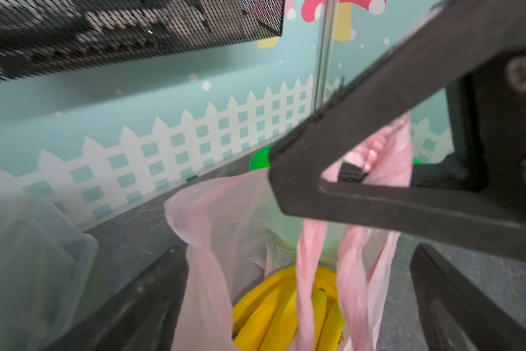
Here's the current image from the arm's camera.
Operator: How far away does the yellow banana at (249, 337) sit from the point where this was shot (inches)? Tell me briefly.
Robot: About 10.8 inches from the camera.
Operator: What is the lateral distance, with direction, from the gripper tips to the yellow banana at (249, 337) (inches)? Tell me briefly.
Robot: My estimate is 2.2 inches left.
Operator: How big a vertical shift, in the end effector's frame, aims the gripper at the yellow banana at (249, 337) (inches)? Tell me briefly.
Robot: Offset is 9.1 inches down.
